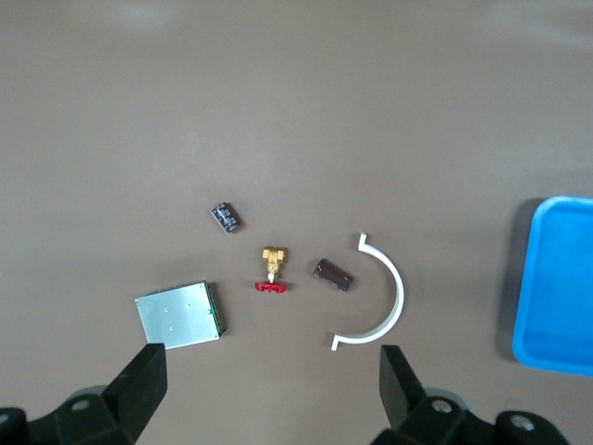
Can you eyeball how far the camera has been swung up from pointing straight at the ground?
9°
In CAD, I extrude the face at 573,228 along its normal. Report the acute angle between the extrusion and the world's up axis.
0°
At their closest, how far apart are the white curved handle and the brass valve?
11.1 centimetres
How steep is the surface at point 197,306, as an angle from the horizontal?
1°
